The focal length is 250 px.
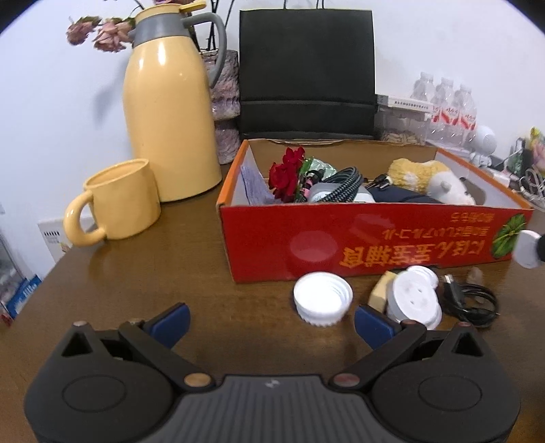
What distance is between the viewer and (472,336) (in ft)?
0.226

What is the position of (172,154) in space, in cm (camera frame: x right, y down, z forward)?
(-14.0, -12.7, 31.7)

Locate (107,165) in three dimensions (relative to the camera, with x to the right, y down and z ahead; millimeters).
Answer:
(-490, -240, 606)

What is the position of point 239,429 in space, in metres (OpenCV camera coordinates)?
(-0.007, 0.038, 0.042)

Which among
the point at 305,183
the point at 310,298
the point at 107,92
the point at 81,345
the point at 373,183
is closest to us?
the point at 81,345

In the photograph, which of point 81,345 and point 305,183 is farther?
point 305,183

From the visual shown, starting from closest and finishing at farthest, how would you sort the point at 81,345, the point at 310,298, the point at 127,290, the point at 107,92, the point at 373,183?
the point at 81,345, the point at 310,298, the point at 127,290, the point at 373,183, the point at 107,92

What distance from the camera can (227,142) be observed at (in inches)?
18.71

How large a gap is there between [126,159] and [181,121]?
41.6 centimetres

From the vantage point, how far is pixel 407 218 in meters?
0.168

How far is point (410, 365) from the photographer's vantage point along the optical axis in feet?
0.199

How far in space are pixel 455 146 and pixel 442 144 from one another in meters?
0.039

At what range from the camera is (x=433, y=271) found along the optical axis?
0.198 m

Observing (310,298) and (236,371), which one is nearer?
(236,371)

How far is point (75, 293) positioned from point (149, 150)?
0.702 ft

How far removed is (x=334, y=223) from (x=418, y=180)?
215 mm

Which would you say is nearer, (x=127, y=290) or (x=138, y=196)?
(x=127, y=290)

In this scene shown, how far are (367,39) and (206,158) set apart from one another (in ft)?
1.198

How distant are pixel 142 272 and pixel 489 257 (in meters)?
0.362

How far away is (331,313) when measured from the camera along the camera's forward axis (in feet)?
0.527

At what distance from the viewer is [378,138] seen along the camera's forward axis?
45.1 centimetres

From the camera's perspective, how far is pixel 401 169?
1.016 ft

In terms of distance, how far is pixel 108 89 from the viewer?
0.477 meters
